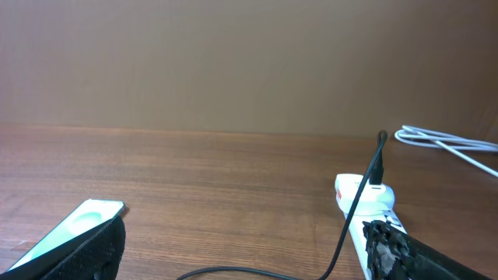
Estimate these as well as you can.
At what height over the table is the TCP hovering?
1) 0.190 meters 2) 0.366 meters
1
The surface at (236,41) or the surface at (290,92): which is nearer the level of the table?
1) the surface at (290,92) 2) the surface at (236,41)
1
